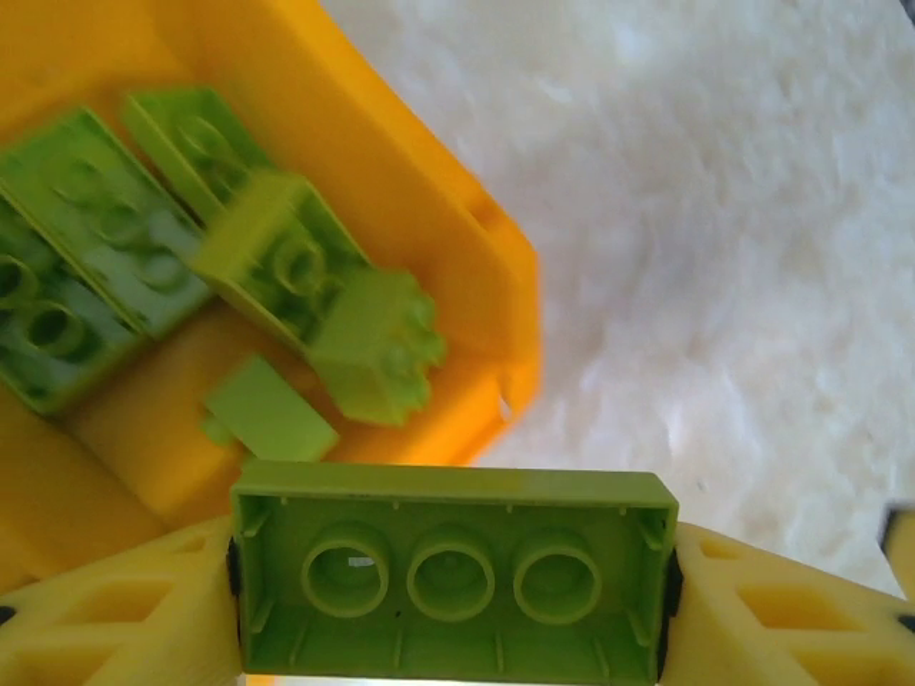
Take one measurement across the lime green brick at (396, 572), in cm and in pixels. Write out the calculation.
True size: about 6.0 cm
Edge pixels: (241, 567), (665, 581)
Size in pixels = sqrt((665 - 241)^2 + (581 - 567)^2) = 424 px
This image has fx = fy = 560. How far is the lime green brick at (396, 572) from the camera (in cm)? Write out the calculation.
Distance from the camera = focal length * true size / size in pixels = 560 * 6.0 / 424 = 7.9 cm
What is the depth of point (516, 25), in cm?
23.1
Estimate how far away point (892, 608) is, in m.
0.065
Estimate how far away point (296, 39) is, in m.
0.122
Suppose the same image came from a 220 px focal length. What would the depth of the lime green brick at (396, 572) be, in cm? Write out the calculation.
Distance from the camera = focal length * true size / size in pixels = 220 * 6.0 / 424 = 3.1 cm
